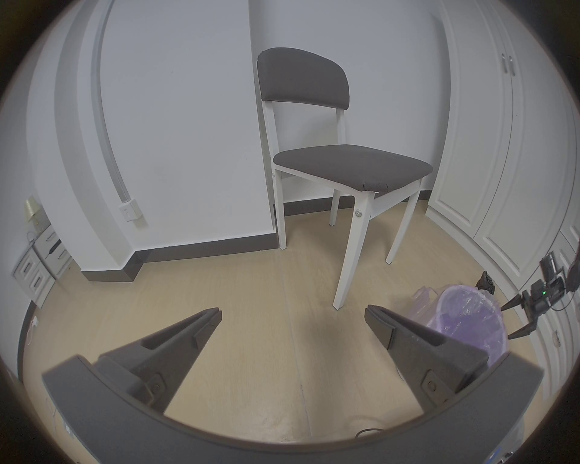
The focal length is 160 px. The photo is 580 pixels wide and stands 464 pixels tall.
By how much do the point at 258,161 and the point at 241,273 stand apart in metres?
0.450

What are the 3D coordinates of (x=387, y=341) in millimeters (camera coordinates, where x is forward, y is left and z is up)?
(61, -49, -55)

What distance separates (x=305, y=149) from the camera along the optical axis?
44.5cm

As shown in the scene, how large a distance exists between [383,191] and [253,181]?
454mm

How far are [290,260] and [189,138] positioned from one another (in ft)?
2.042

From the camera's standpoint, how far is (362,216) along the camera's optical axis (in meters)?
0.273

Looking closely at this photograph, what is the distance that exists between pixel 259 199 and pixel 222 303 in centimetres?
42.2

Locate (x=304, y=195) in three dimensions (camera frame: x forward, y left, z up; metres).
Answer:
(0.930, -0.087, 0.217)

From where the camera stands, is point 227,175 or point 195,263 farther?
point 195,263

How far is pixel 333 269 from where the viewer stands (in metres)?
0.629

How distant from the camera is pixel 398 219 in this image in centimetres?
88.9

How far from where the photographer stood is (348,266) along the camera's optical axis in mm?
358

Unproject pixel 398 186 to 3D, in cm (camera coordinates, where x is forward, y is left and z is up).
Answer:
(23.7, -19.2, 8.0)

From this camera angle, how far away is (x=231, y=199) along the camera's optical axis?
1.913 ft

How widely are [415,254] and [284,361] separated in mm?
743

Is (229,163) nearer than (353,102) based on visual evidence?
Yes

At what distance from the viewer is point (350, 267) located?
0.353m

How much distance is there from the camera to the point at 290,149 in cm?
75.7

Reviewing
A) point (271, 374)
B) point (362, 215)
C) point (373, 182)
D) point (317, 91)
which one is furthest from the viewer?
point (317, 91)

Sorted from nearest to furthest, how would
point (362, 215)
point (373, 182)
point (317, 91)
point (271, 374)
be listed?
1. point (373, 182)
2. point (362, 215)
3. point (271, 374)
4. point (317, 91)

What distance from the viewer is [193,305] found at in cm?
50.8

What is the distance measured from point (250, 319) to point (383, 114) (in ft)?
3.938

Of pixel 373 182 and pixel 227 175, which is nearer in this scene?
pixel 373 182
